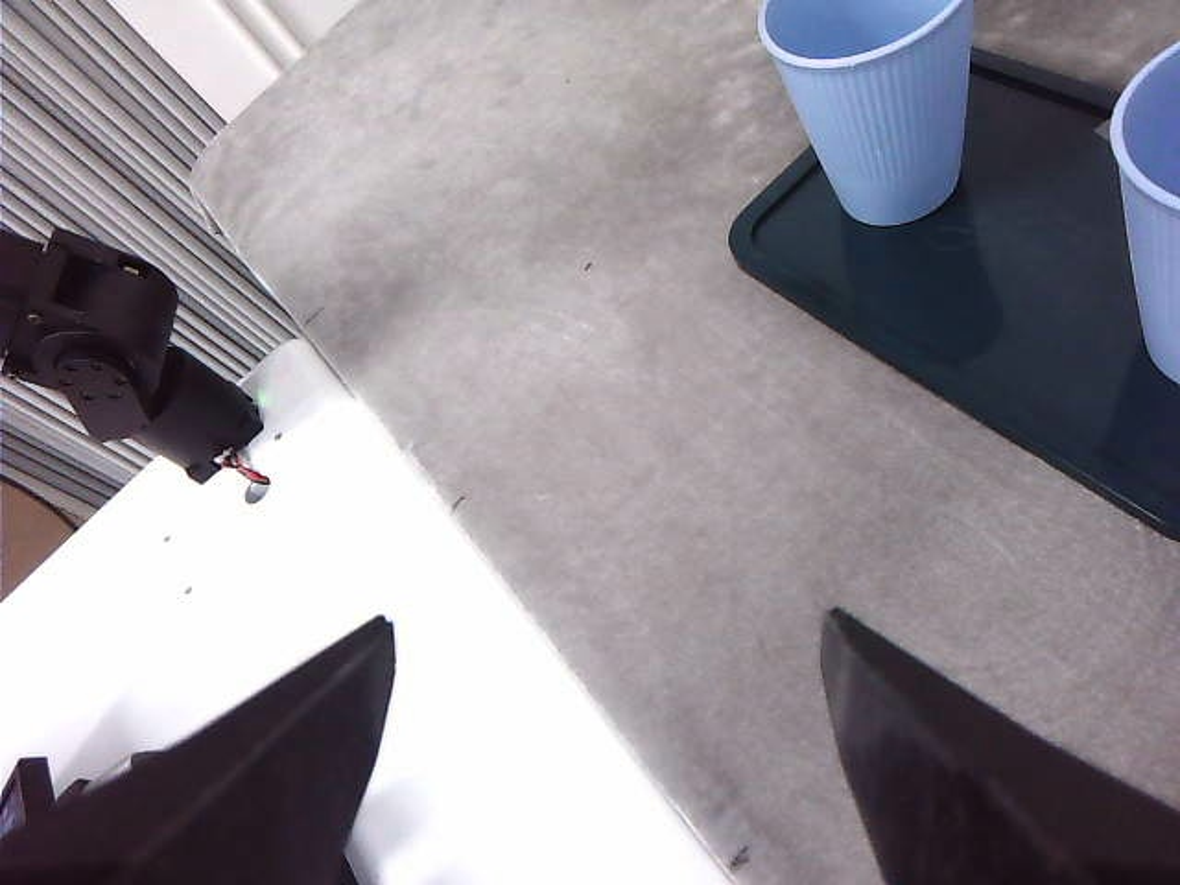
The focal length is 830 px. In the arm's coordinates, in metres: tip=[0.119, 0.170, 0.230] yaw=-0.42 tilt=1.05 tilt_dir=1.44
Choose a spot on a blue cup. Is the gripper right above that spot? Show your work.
Blue cup: at (874, 72)
Where the gripper would land: (889, 860)
Error right in the image ~ 0.064 m
Error up in the image ~ 0.247 m
Image right, in the arm's axes = (cos(yaw), sin(yaw)) = (cos(-0.42), sin(-0.42)) = (0.913, -0.408)
Image up, in the arm's axes = (-sin(yaw), cos(yaw)) = (0.408, 0.913)
Move = error right * image right + error up * image up = 0.064 * (0.913, -0.408) + 0.247 * (0.408, 0.913) = (0.159, 0.199) m
Goal = tip + move = (0.119, 0.170) + (0.159, 0.199) = (0.278, 0.369) m
Length of the move = sqrt(0.159**2 + 0.199**2) = 0.255 m
Lined up (within 0.02 m)? 0.255 >= 0.02, so no
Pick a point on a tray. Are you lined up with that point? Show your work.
Tray: at (998, 299)
Where the gripper would land: (889, 860)
Error right in the image ~ 0.089 m
Error up in the image ~ 0.211 m
Image right, in the arm's axes = (cos(yaw), sin(yaw)) = (cos(-0.42), sin(-0.42)) = (0.913, -0.408)
Image up, in the arm's axes = (-sin(yaw), cos(yaw)) = (0.408, 0.913)
Move = error right * image right + error up * image up = 0.089 * (0.913, -0.408) + 0.211 * (0.408, 0.913) = (0.167, 0.156) m
Goal = tip + move = (0.119, 0.170) + (0.167, 0.156) = (0.286, 0.326) m
Length of the move = sqrt(0.167**2 + 0.156**2) = 0.229 m
Lined up (within 0.02 m)? 0.229 >= 0.02, so no
